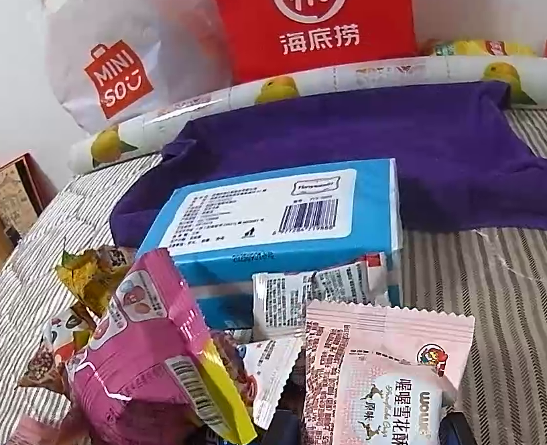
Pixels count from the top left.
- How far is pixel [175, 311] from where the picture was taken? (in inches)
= 7.0
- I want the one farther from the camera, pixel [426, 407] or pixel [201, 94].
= pixel [201, 94]
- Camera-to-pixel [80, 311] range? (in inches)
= 9.2
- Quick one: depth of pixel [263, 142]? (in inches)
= 17.9
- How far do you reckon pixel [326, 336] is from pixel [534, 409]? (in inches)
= 4.7
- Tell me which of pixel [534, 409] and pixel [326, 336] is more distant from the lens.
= pixel [534, 409]
